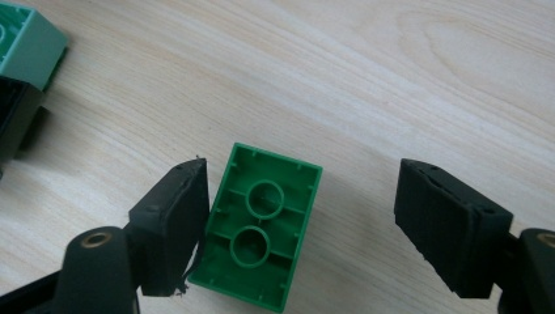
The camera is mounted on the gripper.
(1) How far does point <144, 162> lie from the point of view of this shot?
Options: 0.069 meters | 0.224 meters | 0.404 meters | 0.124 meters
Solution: 0.124 meters
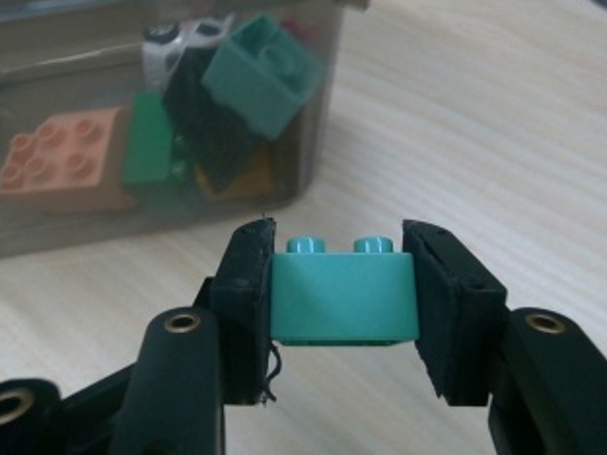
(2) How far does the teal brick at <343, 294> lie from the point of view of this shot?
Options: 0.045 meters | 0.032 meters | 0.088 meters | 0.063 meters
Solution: 0.088 meters
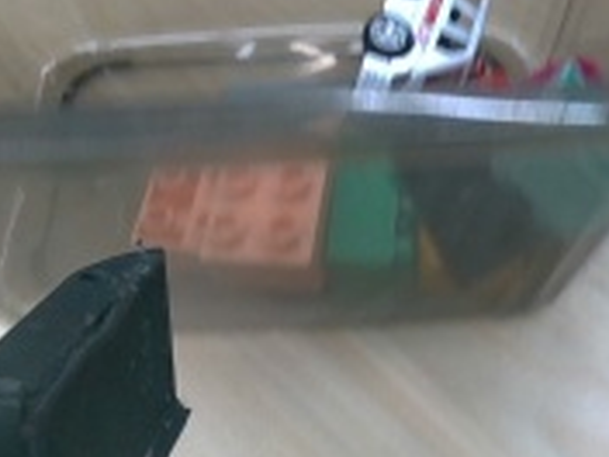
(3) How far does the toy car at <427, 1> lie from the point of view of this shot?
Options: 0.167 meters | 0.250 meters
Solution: 0.250 meters
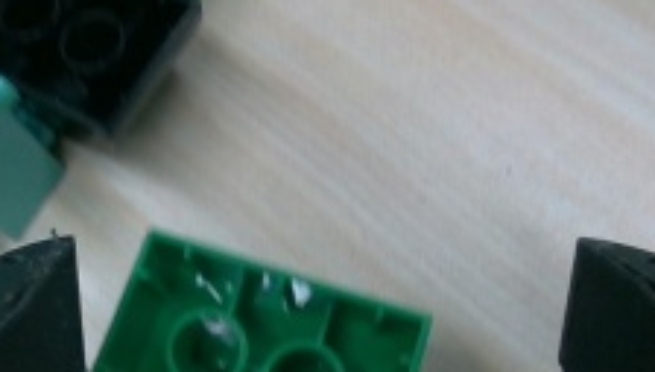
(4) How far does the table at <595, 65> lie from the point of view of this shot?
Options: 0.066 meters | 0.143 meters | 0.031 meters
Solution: 0.143 meters
